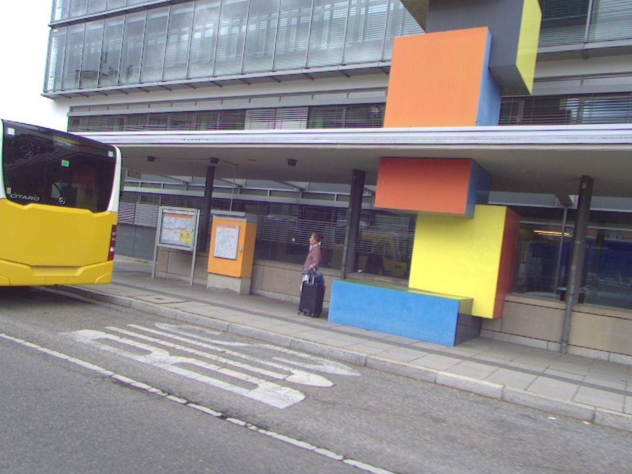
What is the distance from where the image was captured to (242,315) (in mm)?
9780

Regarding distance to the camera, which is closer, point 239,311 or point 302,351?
point 302,351

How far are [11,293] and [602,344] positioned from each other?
11.5 meters

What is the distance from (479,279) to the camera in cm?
986

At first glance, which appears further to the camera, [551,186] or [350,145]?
[551,186]

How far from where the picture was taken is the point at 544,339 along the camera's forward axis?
10050mm

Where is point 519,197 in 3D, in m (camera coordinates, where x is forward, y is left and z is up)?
(14.35, -5.47, 1.00)

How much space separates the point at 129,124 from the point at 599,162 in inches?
754

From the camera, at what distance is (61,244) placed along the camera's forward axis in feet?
29.8

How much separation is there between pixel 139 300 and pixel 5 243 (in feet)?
8.70

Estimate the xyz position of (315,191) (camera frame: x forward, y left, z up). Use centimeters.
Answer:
(1753, 3, 145)

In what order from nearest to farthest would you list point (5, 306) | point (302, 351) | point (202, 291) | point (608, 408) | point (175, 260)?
point (608, 408)
point (302, 351)
point (5, 306)
point (202, 291)
point (175, 260)

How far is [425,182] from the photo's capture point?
9.82m

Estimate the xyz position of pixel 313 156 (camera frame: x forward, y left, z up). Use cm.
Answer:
(1108, 7, 164)

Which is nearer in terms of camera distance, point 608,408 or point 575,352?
point 608,408

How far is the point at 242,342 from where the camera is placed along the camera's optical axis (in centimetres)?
809

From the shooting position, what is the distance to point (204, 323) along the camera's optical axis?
899cm

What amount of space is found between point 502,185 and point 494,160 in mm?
2868

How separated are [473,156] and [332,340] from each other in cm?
394

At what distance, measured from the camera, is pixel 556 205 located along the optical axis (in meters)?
13.8

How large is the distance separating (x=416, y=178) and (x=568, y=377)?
417 cm

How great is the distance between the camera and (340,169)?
12435 mm

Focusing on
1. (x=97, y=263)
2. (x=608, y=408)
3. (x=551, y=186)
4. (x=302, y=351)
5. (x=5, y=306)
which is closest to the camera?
(x=608, y=408)
